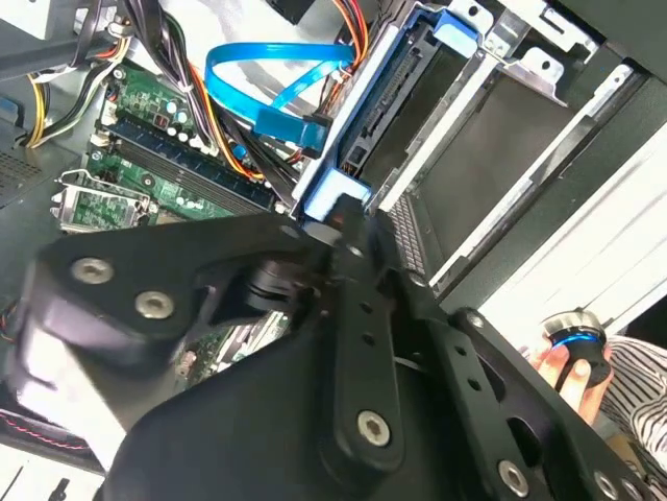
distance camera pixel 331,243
118 mm

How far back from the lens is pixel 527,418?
97 mm

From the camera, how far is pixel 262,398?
68 mm

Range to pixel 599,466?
82 mm

